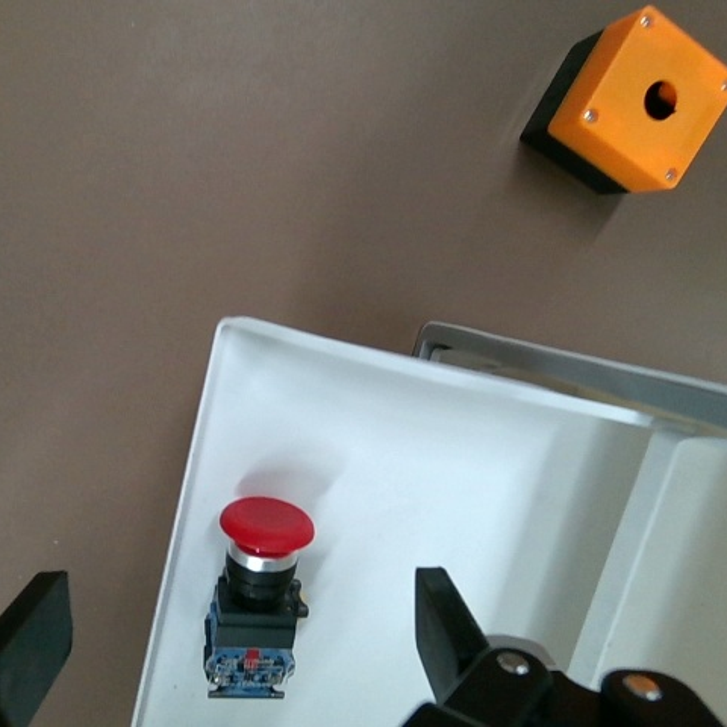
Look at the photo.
From the tips of the fingers, how far is it to the button at (252,608)?
Answer: The separation between the fingertips and the button at (252,608) measures 3.1 in.
